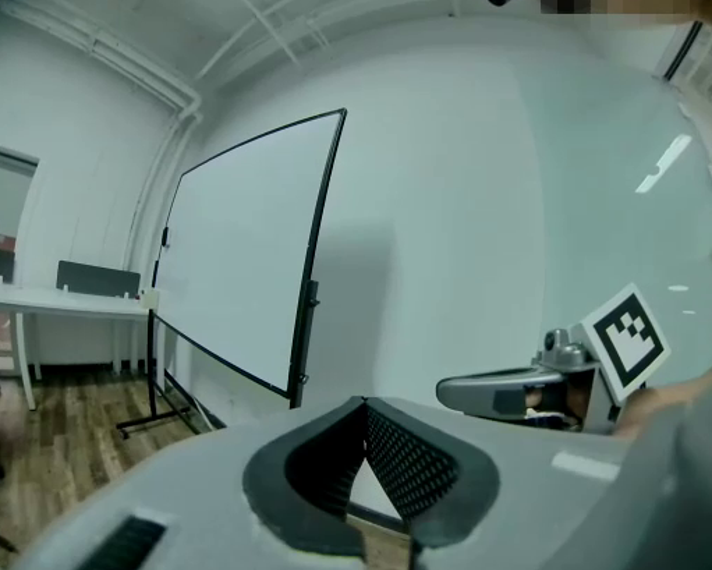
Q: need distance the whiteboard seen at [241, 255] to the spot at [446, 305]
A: 74.0 cm
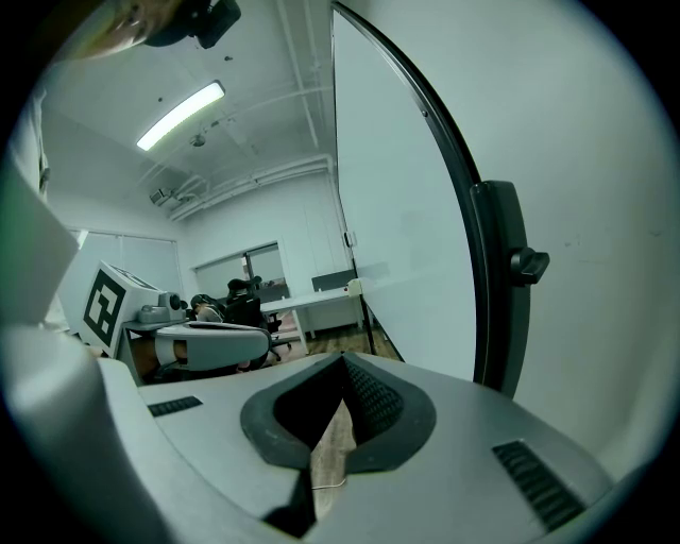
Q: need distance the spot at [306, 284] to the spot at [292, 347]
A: 107.3 cm
